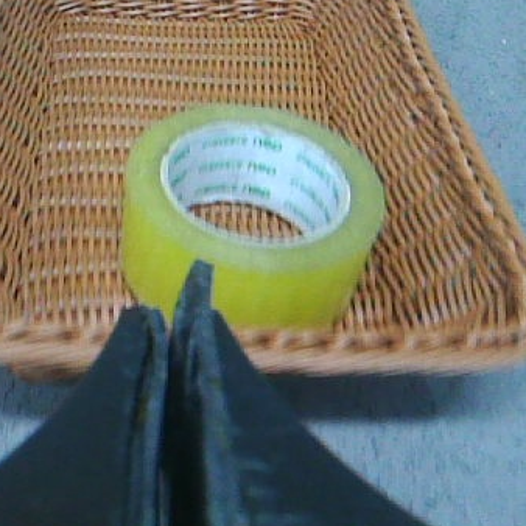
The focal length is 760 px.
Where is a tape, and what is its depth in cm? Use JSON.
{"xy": [273, 161], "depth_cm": 35.7}
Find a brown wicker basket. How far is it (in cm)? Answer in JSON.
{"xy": [117, 21], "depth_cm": 50.8}
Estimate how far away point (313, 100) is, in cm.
46.1
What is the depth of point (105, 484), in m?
0.068
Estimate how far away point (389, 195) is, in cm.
38.1
